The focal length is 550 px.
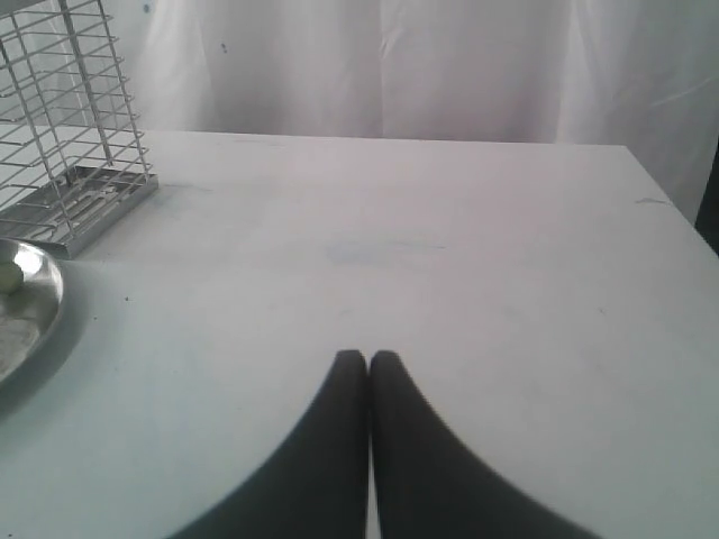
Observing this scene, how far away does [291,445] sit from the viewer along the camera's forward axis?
8.1cm

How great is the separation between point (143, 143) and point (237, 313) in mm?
396

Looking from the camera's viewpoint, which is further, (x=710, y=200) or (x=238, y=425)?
(x=710, y=200)

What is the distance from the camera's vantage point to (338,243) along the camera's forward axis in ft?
1.633

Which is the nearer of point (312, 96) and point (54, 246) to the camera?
point (54, 246)

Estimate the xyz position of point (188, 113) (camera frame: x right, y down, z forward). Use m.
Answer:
(-0.251, -0.195, 0.822)

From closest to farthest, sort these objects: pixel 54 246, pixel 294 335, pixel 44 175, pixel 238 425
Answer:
pixel 238 425 → pixel 294 335 → pixel 54 246 → pixel 44 175

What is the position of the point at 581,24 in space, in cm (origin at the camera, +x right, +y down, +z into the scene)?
(26.2, -26.0, 65.5)

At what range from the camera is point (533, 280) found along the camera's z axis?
445mm

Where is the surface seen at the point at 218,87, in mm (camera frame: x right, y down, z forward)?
(-198, -226, 791)

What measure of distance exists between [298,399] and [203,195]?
1.013 ft

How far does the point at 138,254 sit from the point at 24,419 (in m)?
0.181

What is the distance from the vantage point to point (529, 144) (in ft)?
2.284

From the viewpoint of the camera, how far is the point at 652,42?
642 millimetres

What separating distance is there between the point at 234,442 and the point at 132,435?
0.197 feet

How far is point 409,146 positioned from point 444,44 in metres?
0.136

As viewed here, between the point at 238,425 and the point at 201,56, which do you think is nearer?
the point at 238,425

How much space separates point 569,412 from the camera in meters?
0.330

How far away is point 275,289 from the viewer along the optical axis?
440 millimetres

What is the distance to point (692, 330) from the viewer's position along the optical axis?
1.285ft

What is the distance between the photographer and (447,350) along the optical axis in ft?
1.234

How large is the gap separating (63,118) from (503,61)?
632 millimetres

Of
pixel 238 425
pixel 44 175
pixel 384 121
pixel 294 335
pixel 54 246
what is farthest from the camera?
pixel 384 121
